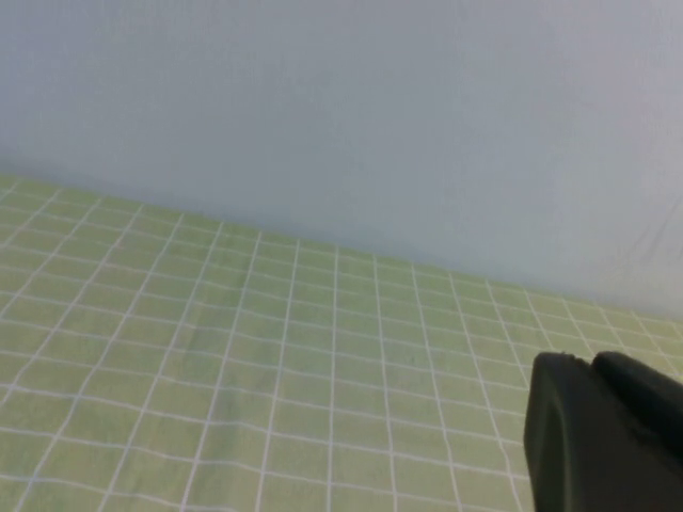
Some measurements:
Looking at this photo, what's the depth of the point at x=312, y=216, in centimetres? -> 80.0 centimetres
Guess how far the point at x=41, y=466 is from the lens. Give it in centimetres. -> 42.8 centimetres
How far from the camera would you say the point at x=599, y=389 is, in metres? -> 0.096 metres
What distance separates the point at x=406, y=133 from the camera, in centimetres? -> 73.5 centimetres
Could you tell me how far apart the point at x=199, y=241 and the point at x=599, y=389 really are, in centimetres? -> 68.2 centimetres
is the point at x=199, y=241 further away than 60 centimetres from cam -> yes
